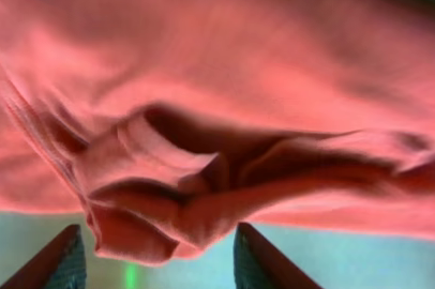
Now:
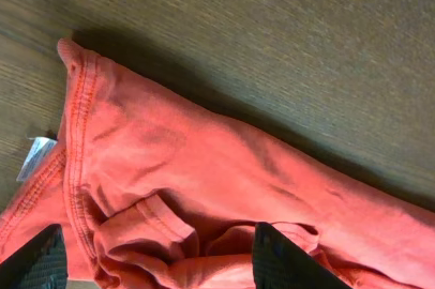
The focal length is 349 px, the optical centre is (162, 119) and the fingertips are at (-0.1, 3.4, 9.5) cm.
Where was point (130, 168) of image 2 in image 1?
[83, 80]
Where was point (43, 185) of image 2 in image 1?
out of view
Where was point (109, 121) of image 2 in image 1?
[7, 8]
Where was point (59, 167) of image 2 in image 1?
out of view
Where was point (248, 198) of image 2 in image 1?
[304, 104]
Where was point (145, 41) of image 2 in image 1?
out of view
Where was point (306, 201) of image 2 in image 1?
[416, 101]
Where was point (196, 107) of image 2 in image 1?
out of view
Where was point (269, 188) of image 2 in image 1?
[343, 87]
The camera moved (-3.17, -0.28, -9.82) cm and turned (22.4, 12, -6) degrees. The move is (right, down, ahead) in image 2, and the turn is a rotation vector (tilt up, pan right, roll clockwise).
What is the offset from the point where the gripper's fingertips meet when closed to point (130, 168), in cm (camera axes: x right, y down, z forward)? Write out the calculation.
Same point in image 1: (83, 80)
Lens distortion: small
Without the rotation = (83, 80) rotated by (-22.4, -12, 6) degrees = (-6, 208)
Disparity in x = -6 - 130 = -136 px
Pixels from centre = -6 - 162 = -168 px
Depth = (focal length * move right - pixels from centre * move ahead) / disparity = (349 * (-3.17) - (-168) * (-9.82)) / (-136) = (-1106.33 - 1649.76) / (-136) = -2756.09 / (-136) = 20.3 cm
Right of the camera = (x - centre x) * depth / focal length = (130 - 162) * 20.3 / 349 = -1.9 cm
Down from the camera = (y - centre y) * depth / focal length = (168 - 119) * 20.3 / 349 = 2.9 cm
From the fingertips = (right, down, depth) - fingertips = (-1.9, 2.9, 20.3) - (-0.1, 3.4, 9.5) = (-1.8, -0.5, 10.8) cm
Would closing now pinch that exact spot? no
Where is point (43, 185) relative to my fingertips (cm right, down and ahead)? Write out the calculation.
Same point in image 1: out of view, so can't triangulate
Depth: about 21.0 cm
Right of the camera = (x - centre x) * depth / focal length = (43 - 162) * 21.0 / 349 = -7.2 cm
Down from the camera = (y - centre y) * depth / focal length = (185 - 119) * 21.0 / 349 = 4.0 cm
From the fingertips = (right, down, depth) - fingertips = (-7.2, 4.0, 21.0) - (-0.1, 3.4, 9.5) = (-7.1, 0.6, 11.5) cm
Would closing now pinch that exact spot? no
